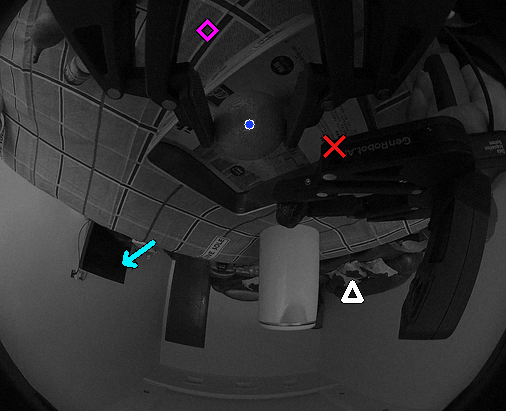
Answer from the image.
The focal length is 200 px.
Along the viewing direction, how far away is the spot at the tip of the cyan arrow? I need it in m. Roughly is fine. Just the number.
1.65

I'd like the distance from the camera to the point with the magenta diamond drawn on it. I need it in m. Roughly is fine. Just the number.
0.11

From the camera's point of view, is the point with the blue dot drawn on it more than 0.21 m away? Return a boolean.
False

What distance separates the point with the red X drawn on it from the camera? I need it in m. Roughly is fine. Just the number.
0.09

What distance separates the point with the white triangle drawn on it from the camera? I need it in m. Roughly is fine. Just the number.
2.55

